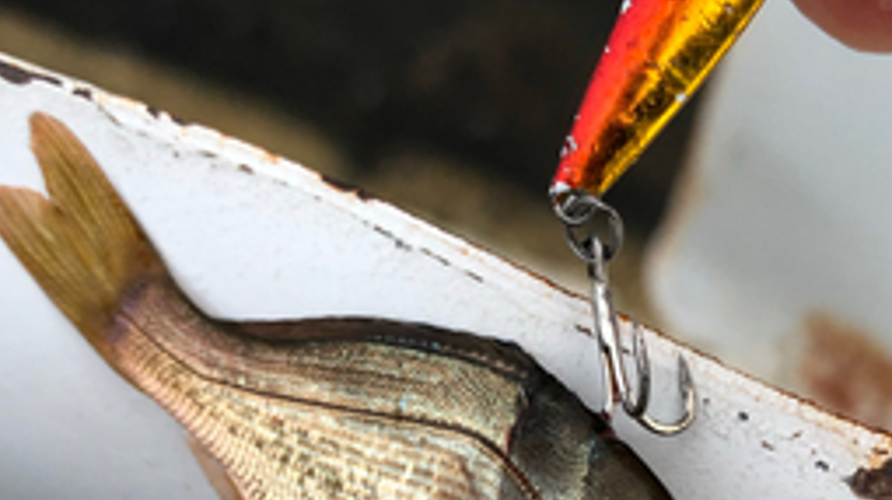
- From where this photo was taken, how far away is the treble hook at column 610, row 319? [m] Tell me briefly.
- 0.113 meters.
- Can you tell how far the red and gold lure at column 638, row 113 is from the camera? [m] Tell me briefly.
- Approximately 0.117 meters.
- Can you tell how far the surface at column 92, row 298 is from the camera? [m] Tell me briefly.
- Around 0.129 meters.
